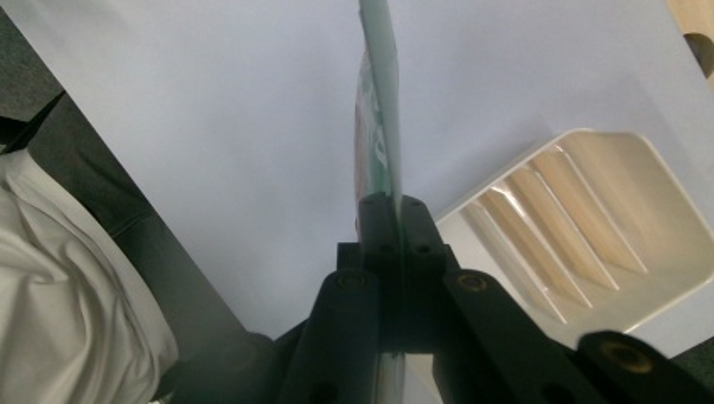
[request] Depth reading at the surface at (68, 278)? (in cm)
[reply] ~42 cm.
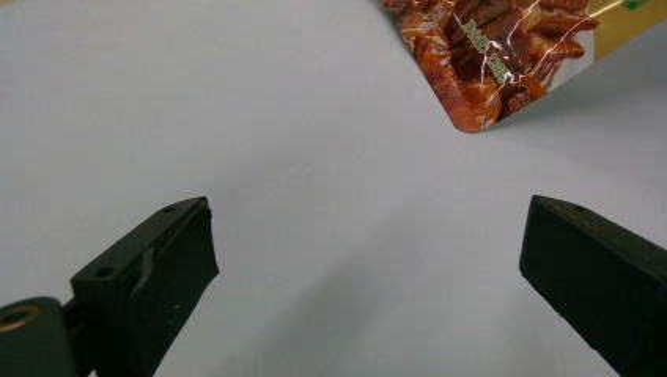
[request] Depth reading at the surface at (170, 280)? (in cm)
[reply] ~7 cm.
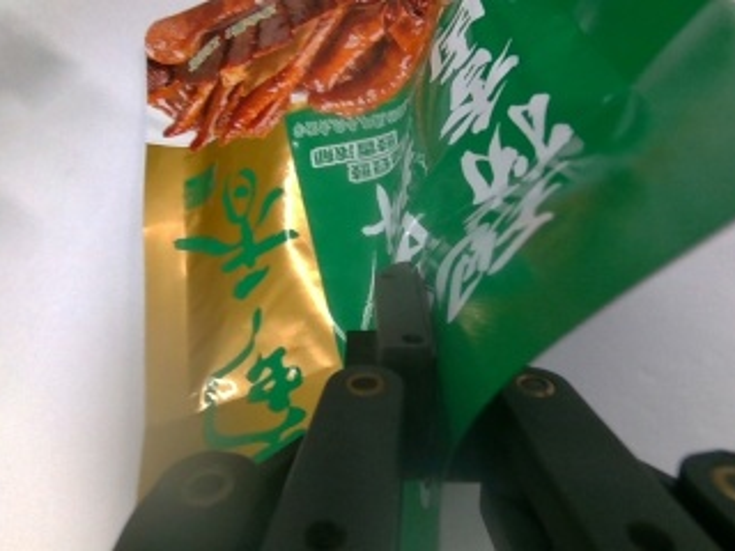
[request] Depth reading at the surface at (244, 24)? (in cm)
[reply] ~19 cm.
